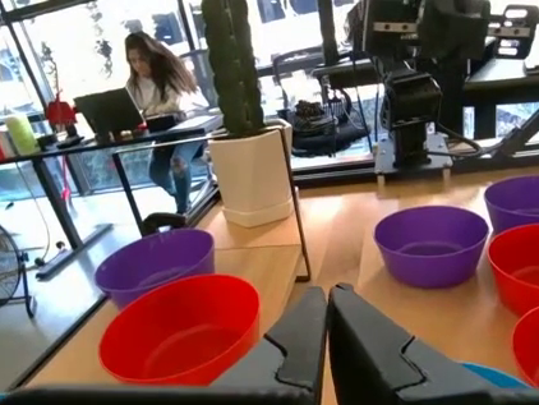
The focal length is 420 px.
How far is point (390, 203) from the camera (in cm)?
63.8
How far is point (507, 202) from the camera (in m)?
0.512
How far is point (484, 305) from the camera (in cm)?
38.9
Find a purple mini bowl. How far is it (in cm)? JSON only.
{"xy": [429, 236], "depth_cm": 50.0}
